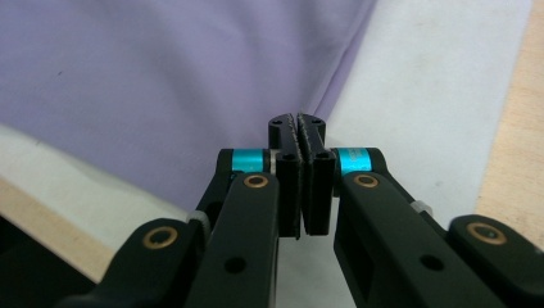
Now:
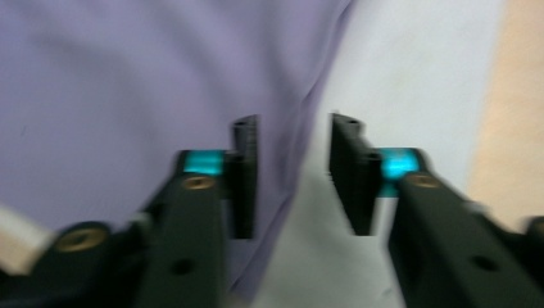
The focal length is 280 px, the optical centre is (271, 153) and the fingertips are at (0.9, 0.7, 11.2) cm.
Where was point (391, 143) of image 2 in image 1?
[407, 130]
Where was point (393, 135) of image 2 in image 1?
[412, 120]
